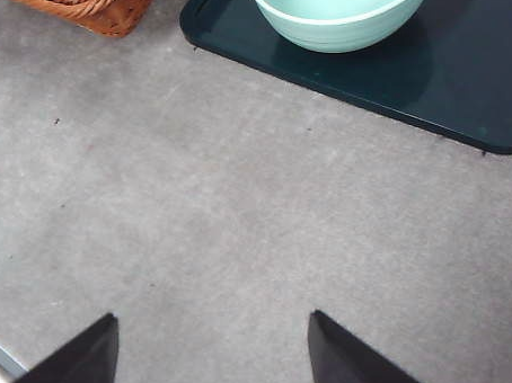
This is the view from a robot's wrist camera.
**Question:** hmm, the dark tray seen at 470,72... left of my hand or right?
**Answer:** Right.

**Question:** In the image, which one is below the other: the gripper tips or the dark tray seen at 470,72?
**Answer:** The gripper tips.

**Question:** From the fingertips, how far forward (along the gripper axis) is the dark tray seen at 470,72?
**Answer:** Roughly 221 mm.

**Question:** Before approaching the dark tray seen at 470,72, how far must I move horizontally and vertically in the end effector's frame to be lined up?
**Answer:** Right: 160 mm and up: 35 mm.

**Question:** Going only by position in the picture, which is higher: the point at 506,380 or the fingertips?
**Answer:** The fingertips.

